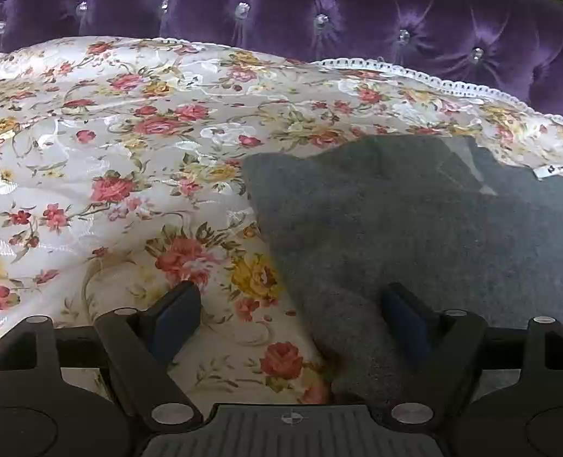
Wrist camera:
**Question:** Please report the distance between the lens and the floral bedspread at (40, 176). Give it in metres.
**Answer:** 0.177 metres.

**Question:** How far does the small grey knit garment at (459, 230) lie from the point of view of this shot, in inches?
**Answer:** 6.6 inches.

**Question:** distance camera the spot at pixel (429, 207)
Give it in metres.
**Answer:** 0.174 metres.

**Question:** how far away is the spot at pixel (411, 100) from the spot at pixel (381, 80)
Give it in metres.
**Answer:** 0.054 metres.

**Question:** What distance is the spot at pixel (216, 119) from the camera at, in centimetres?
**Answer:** 25.0 centimetres.

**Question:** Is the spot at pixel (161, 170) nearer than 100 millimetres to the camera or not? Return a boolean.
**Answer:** False

